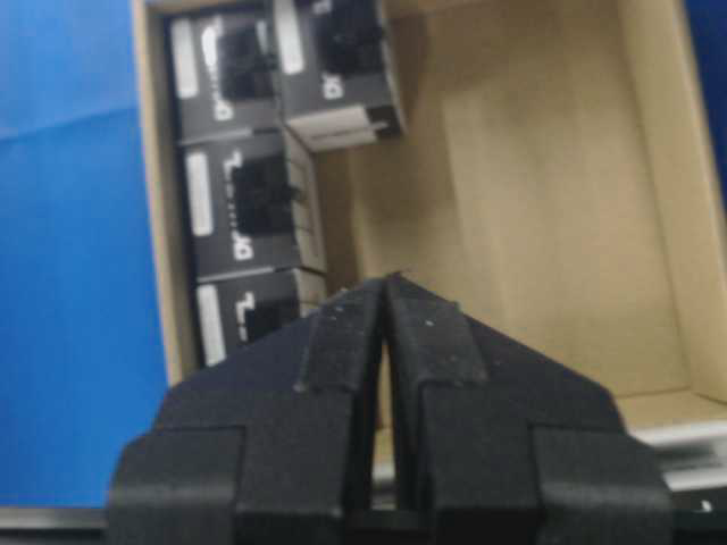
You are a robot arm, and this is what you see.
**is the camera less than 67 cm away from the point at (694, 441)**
Yep.

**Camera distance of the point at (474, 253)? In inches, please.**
About 13.9 in.

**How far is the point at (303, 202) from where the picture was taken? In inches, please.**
About 13.1 in.

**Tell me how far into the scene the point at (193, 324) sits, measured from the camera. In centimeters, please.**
About 31.6 cm.

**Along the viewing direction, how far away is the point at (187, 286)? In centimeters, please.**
About 31.6 cm.

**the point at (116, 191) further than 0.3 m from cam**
Yep.

